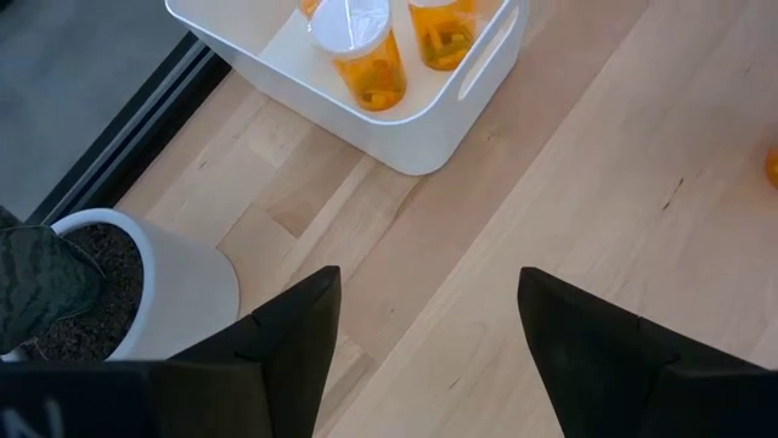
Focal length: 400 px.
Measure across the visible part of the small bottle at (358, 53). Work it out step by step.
Physical size ~ 4.0 cm
Edge pixels: (332, 60), (396, 45)
Apparent size = sqrt((396 - 332)**2 + (60 - 45)**2) = 66 px
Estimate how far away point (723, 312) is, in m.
0.202
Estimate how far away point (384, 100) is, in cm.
26.7
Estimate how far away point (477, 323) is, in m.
0.226
